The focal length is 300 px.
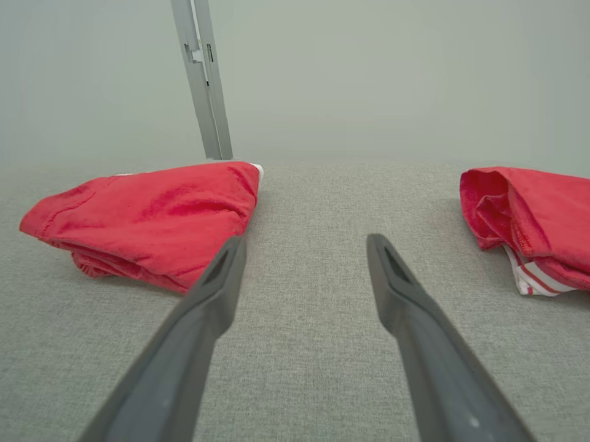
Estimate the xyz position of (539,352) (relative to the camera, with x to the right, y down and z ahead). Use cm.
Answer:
(15.8, 8.5, 19.1)

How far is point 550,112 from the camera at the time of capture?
644 mm

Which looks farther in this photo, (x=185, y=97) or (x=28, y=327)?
(x=185, y=97)

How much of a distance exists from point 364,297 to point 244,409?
11.1cm

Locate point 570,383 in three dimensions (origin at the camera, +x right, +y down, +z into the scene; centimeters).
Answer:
(16.6, 9.8, 17.5)

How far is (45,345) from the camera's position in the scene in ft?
0.676

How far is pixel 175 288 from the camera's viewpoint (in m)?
0.224

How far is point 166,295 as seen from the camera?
236 millimetres

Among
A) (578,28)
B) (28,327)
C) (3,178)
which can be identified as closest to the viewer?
(28,327)

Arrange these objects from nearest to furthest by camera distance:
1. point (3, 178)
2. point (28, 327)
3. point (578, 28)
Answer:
point (28, 327) → point (3, 178) → point (578, 28)

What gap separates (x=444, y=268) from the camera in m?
0.250

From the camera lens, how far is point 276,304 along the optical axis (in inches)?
8.88

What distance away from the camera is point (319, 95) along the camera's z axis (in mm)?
679

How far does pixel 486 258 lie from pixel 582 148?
26.98 inches

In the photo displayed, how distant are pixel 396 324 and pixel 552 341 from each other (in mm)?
194

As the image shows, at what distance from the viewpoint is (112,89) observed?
2.349 ft

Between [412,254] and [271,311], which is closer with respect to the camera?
[271,311]

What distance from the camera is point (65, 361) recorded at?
197 mm

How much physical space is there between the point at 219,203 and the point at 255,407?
6.39 inches

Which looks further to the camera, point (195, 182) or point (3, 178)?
point (3, 178)

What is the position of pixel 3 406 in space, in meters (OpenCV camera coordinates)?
(-0.180, 0.115, 0.176)

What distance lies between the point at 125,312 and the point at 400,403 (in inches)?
7.74

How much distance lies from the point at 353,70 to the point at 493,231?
1.666ft
